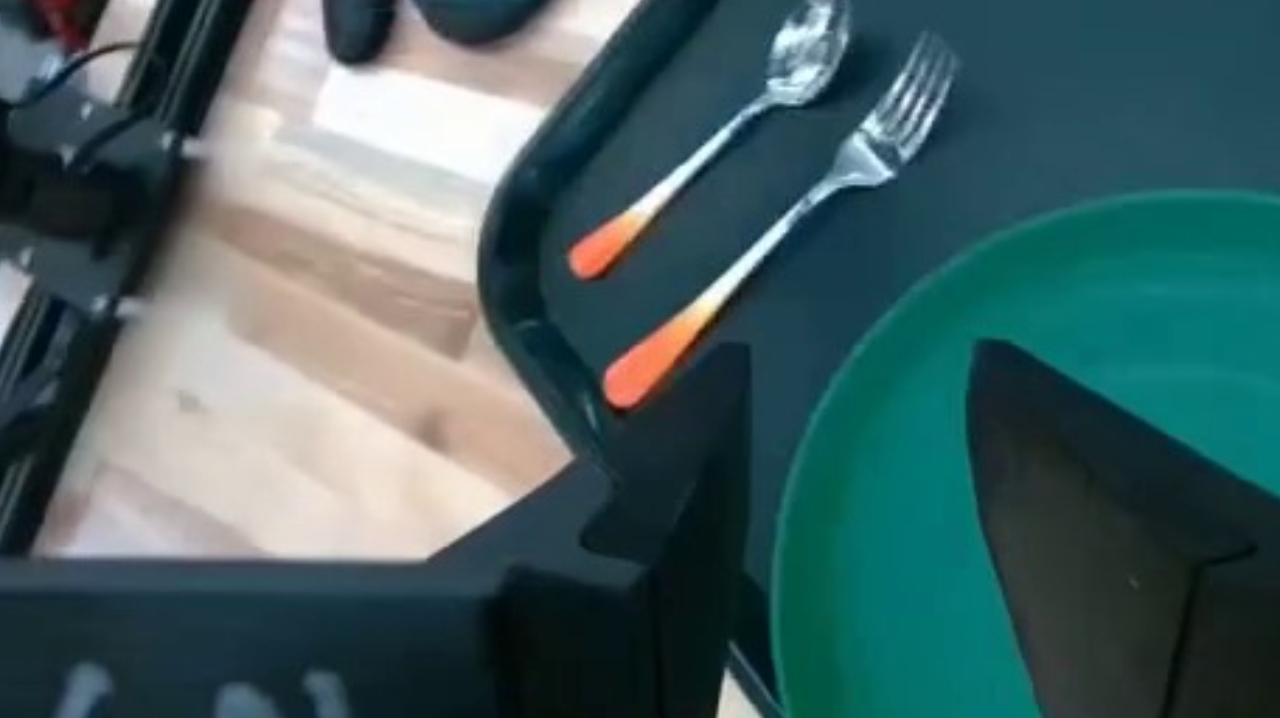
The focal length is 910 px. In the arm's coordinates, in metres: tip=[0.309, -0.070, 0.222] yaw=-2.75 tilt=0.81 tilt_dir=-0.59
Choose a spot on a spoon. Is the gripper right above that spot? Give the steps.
Spoon: at (807, 49)
Where the gripper would land: (1145, 451)
Offset right in the image ≈ -0.112 m
Offset up in the image ≈ 0.164 m
Image right, in the arm's axes = (cos(yaw), sin(yaw)) = (cos(-2.75), sin(-2.75)) = (-0.924, -0.382)
Image up, in the arm's axes = (-sin(yaw), cos(yaw)) = (0.382, -0.924)
Move = offset right × image right + offset up × image up = -0.112 × (-0.924, -0.382) + 0.164 × (0.382, -0.924) = (0.166, -0.109) m
Goal = tip + move = (0.309, -0.070) + (0.166, -0.109) = (0.475, -0.179) m
Length of the move = √(0.166² + (-0.109)²) = 0.199 m
Lined up (within 0.02 m)? 0.199 ≥ 0.02, so no
